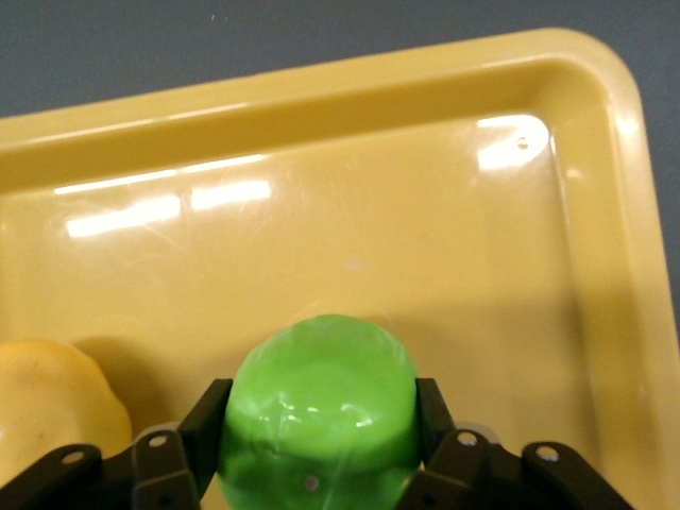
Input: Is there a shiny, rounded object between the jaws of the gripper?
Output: Yes, there is.
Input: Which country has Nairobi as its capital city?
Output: Nairobi is the capital city of Kenya.
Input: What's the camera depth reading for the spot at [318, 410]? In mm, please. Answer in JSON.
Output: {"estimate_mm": 121}
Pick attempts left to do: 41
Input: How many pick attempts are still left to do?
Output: 41 pick attempts
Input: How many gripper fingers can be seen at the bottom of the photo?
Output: Two fingers
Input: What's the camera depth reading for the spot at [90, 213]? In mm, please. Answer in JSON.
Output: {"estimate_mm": 195}
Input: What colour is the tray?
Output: The tray is yellow.
